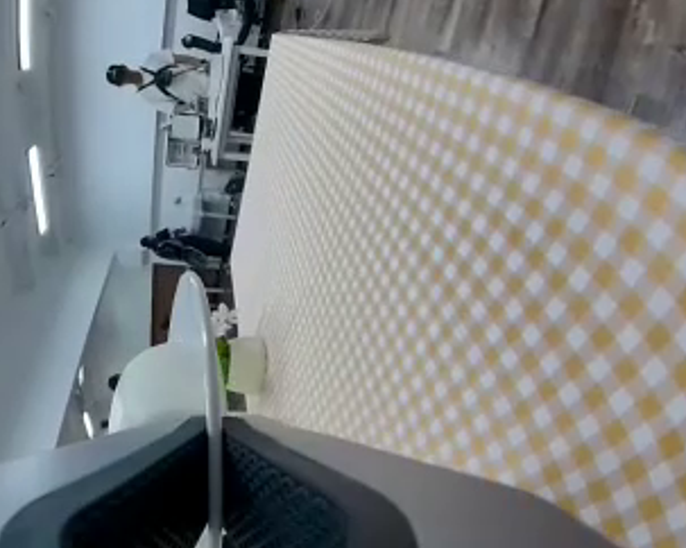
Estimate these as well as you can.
The distance between the lens and point 281,39 is 0.72 m.
In this image, the depth of point 462,361 is roughly 0.25 m.
The depth of point 168,46 is 3.52 m.
The direct distance between point 53,266 and point 462,361 works out to 5.79 m.
Looking through the camera, point 96,266 is about 4.39 m away.
The camera's distance to point 39,218 comes out to 3.06 m.
